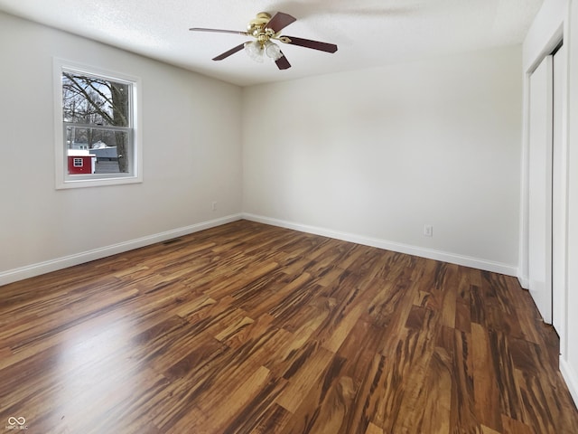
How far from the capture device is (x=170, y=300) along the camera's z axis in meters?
2.47

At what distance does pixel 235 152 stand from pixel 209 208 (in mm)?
1135

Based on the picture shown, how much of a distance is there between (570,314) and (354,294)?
1.44 m

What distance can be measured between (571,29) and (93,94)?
13.6 ft

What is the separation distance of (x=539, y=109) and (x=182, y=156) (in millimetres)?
4094

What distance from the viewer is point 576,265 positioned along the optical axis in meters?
1.49

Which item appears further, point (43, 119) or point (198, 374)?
point (43, 119)

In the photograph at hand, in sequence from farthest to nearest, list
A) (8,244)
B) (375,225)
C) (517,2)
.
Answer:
(375,225), (8,244), (517,2)

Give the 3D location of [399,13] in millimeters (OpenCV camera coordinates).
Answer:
(912, -1680, 2359)

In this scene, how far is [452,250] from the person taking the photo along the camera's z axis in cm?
345

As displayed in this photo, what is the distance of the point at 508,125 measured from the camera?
9.79 ft

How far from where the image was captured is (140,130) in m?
3.64

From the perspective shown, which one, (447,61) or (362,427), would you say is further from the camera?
(447,61)

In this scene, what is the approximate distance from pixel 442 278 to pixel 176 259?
301 centimetres

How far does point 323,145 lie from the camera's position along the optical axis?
4.34m

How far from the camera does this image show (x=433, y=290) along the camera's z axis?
2.75m

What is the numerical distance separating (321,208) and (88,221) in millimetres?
3076

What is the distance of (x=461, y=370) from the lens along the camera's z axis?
170 cm

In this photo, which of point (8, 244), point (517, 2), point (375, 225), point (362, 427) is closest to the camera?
point (362, 427)

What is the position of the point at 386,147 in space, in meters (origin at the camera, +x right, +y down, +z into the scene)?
(1.30, -0.91, 3.78)

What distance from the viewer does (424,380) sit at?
5.32ft

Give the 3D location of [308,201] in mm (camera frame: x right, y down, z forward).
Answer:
(314, -256, 4629)

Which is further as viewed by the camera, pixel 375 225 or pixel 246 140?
pixel 246 140
